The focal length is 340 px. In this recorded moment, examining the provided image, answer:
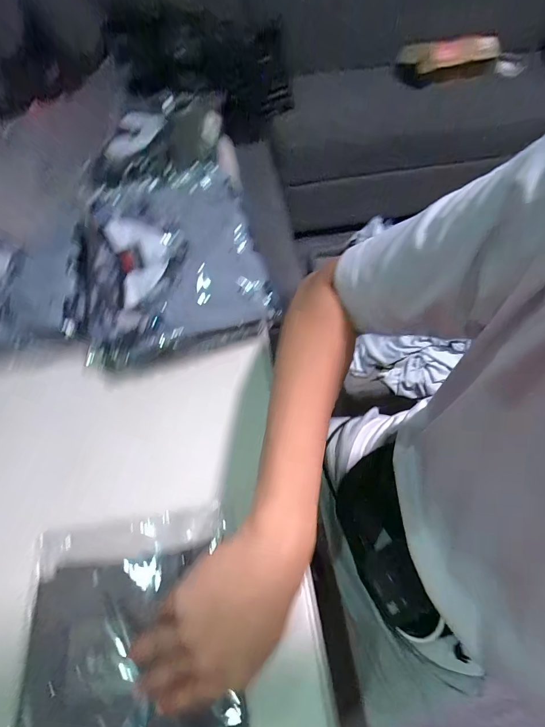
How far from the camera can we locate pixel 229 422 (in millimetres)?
514

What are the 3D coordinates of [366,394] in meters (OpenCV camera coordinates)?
(0.257, 0.098, 0.889)

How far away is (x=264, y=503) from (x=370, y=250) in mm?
226

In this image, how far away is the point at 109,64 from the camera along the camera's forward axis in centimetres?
89.3

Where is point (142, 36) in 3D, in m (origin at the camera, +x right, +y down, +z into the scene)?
(-0.257, -0.656, 0.875)

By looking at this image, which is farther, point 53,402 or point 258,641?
point 53,402

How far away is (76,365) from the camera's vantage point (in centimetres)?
47.7

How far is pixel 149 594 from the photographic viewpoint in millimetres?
282

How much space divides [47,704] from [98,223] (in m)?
0.508

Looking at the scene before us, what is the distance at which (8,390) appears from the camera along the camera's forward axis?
1.543ft

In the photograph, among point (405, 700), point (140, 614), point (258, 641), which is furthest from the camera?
point (405, 700)

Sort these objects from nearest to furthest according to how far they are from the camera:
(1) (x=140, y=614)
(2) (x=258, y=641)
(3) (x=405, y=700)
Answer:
(2) (x=258, y=641), (1) (x=140, y=614), (3) (x=405, y=700)

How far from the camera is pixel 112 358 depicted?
436mm

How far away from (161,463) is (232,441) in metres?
0.107

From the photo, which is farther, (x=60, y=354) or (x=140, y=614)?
(x=60, y=354)

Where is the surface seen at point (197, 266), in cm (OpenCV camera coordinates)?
(-8.4, -10.6, 44.8)

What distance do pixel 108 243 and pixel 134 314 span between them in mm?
115

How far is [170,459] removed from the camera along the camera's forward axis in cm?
51.1

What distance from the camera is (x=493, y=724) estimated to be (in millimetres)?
633

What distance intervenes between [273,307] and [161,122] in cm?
34.7

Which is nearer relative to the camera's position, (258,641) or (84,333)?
(258,641)

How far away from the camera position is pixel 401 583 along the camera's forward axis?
337mm

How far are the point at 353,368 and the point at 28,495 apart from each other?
73.3cm
